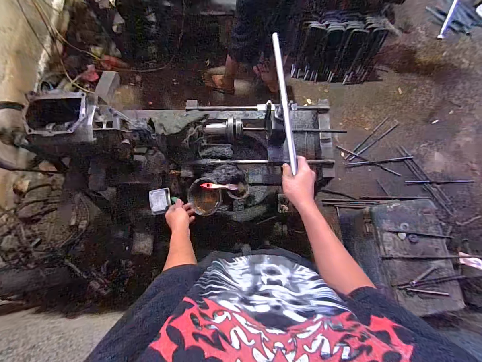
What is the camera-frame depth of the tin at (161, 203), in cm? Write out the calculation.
Edges: (160, 188), (160, 214)
Actual span across the view ≈ 9.1 cm
Span in pixels = 214 - 188 = 26 px
Focal length ≈ 230 px
Depth = focal length * actual span / span in pixels = 230 * 9.1 / 26 = 80.5 cm
